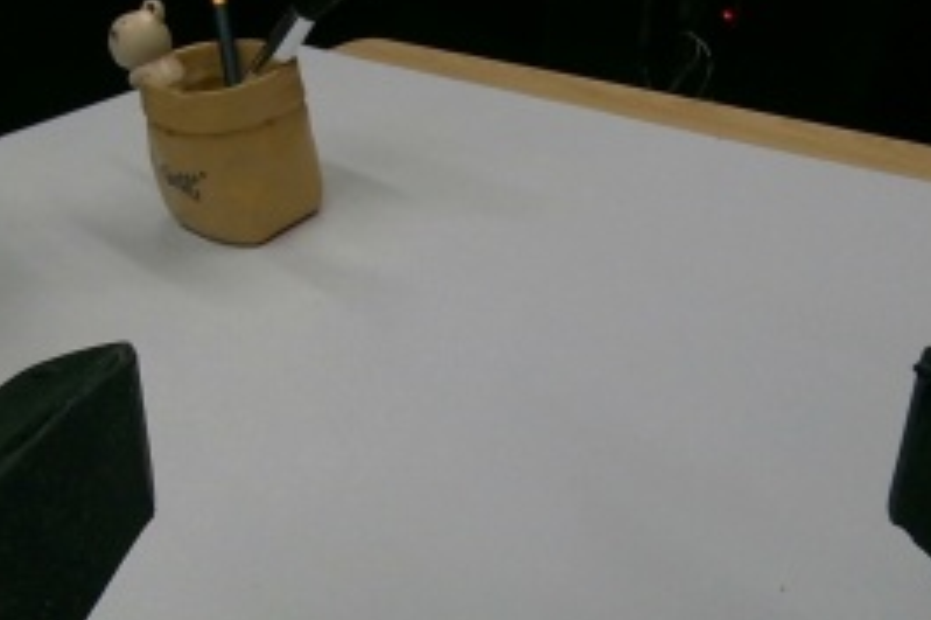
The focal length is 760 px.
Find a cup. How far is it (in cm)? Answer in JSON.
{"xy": [232, 148], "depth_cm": 33.7}
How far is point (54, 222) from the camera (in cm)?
40.2
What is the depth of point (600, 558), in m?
0.209
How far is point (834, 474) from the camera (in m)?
0.225
